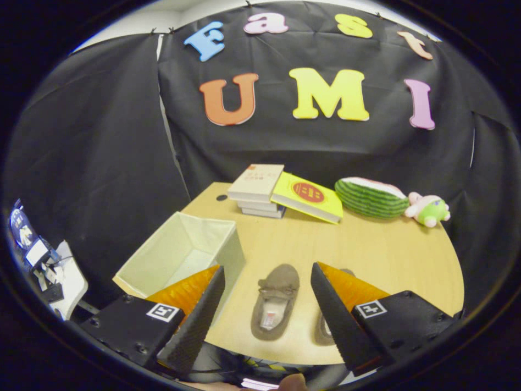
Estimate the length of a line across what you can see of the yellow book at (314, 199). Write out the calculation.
Actual size ≈ 26.7 cm
Edges: (275, 185), (342, 210)
Size in pixels = √((342 − 275)² + (210 − 185)²) = 72 px
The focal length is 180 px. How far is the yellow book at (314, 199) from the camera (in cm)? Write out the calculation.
Distance = focal length × actual size / size in pixels = 180 × 26.7 / 72 = 66.8 cm
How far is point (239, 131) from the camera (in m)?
0.87
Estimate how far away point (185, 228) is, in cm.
48.1
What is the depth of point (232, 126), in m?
0.87
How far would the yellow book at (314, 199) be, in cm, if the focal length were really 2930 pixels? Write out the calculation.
Distance = focal length × actual size / size in pixels = 2930 × 26.7 / 72 = 1086.5 cm
